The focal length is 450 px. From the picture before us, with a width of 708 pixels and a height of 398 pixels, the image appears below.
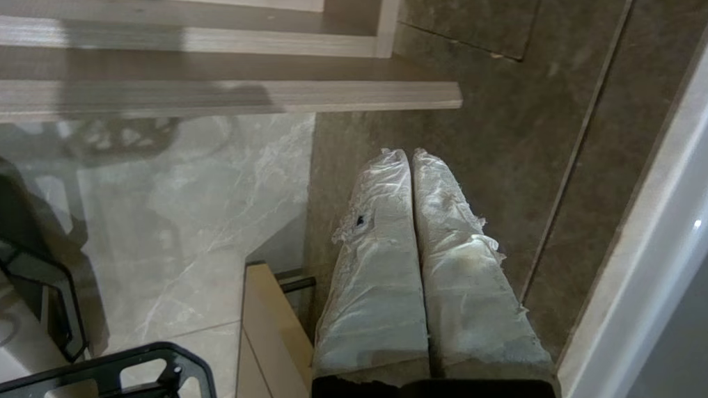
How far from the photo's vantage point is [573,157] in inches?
14.38

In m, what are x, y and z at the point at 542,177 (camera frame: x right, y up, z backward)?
(0.166, 0.019, -0.394)

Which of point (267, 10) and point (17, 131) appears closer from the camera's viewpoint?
point (267, 10)

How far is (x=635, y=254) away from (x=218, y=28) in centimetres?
37.1

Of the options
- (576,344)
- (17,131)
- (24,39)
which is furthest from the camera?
(17,131)

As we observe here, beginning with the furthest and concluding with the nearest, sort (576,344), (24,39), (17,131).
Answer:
(17,131) → (576,344) → (24,39)

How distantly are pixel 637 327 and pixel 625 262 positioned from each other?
0.100 metres

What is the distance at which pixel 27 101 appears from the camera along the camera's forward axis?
0.237 meters

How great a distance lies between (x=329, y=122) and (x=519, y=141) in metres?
0.422

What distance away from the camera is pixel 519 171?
416 mm

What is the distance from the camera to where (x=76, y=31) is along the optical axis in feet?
0.939

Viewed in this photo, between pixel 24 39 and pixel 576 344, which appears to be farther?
pixel 576 344

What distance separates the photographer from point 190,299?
0.871m

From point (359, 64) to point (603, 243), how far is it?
9.65 inches

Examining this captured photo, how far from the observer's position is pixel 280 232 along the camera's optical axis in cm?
89.5

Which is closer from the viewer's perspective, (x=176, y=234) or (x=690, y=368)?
(x=690, y=368)

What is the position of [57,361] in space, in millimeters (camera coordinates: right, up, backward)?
(-357, -195, -554)

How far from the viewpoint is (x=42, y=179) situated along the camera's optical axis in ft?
2.144

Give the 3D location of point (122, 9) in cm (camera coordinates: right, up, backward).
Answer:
(-17.5, 14.3, -34.2)

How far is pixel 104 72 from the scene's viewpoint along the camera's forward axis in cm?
26.5

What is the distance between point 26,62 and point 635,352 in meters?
0.540

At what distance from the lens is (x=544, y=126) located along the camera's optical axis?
38.5 centimetres

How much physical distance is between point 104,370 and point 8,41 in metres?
0.241
